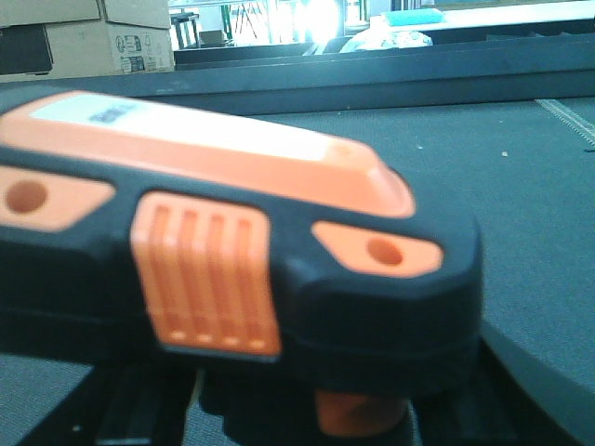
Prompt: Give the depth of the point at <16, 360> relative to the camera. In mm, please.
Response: 310mm.

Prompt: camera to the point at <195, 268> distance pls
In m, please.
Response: 0.065m.

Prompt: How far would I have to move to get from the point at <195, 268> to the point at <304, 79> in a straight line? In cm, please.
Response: 70.7cm.

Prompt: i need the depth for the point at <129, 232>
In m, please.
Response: 0.064m.

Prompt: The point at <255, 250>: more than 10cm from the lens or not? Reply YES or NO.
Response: NO.

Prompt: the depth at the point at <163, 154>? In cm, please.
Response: 7.6cm.

